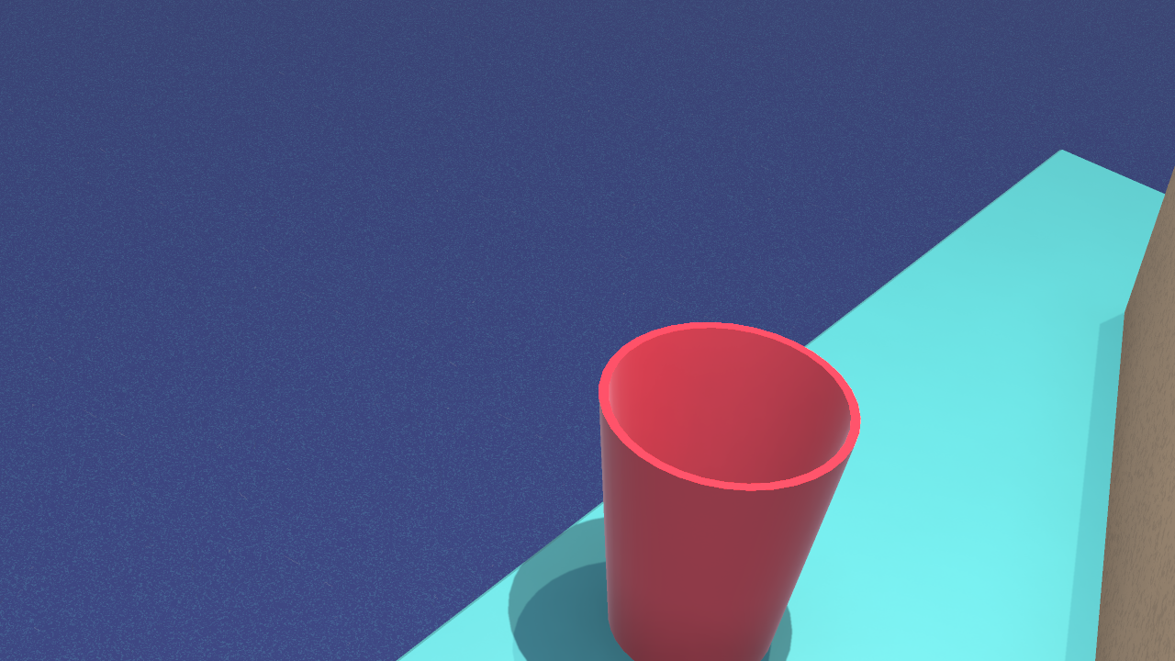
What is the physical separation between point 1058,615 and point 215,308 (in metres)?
1.754

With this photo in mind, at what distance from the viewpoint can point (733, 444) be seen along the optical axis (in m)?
0.577

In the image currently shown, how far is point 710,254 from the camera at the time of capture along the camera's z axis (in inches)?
95.68

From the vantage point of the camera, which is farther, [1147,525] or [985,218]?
[985,218]

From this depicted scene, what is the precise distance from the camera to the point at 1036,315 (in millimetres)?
747

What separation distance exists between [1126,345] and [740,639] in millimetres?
260

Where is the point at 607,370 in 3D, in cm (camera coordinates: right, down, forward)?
(0.6, 1.2, 53.4)

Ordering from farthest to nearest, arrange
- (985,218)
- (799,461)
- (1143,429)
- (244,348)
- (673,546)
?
(244,348)
(985,218)
(1143,429)
(799,461)
(673,546)

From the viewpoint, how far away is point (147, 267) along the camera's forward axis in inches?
90.01

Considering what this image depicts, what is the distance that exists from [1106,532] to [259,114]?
84.43 inches

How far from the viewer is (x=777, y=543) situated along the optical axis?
1.696 feet

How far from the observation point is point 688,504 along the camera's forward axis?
503 millimetres

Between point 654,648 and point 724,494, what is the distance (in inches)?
3.26

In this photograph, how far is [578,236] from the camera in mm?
2438

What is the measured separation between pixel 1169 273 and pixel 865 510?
0.479ft

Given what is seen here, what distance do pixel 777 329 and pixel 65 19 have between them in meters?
1.316

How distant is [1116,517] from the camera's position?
62.1cm

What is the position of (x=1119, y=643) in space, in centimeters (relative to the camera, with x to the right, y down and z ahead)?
(16.8, 9.9, 54.5)

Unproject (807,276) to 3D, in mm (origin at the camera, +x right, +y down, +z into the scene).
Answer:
(307, -75, 2408)

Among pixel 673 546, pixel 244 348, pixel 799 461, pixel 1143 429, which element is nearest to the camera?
pixel 673 546

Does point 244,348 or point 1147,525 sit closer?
point 1147,525

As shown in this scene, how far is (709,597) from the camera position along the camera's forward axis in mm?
530

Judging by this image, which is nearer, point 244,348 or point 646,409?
point 646,409
